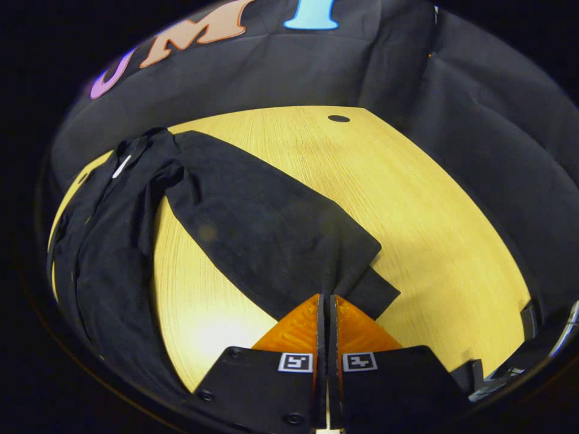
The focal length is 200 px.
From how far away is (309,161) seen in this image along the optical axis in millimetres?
267

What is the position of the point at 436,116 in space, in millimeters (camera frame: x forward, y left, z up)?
(518, -530, 468)

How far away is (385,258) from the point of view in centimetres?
15.9

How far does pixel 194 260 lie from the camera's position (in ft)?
0.537

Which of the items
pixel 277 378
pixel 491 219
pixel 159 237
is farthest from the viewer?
pixel 491 219

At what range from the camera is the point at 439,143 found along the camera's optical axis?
56.8 centimetres

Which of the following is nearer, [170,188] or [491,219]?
[170,188]

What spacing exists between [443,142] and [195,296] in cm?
87.9

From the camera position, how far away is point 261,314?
13.1 centimetres

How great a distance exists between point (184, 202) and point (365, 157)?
263 millimetres

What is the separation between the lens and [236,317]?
12.8 cm

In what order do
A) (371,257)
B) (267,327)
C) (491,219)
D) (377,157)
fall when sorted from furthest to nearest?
(491,219) > (377,157) > (371,257) > (267,327)

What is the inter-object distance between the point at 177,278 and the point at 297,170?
0.651 feet

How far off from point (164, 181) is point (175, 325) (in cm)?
20.8

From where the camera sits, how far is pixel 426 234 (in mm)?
175

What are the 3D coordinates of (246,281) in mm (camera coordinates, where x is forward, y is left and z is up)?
(149, 35, -57)

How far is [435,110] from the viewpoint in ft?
1.663

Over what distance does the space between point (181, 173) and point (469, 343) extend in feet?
1.332

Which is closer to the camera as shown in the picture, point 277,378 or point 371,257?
point 277,378

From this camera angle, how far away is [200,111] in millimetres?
491

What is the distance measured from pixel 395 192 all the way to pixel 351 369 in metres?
0.227

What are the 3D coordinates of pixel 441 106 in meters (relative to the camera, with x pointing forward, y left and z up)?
(0.469, -0.530, 0.499)

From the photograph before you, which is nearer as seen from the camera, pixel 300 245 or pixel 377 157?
pixel 300 245
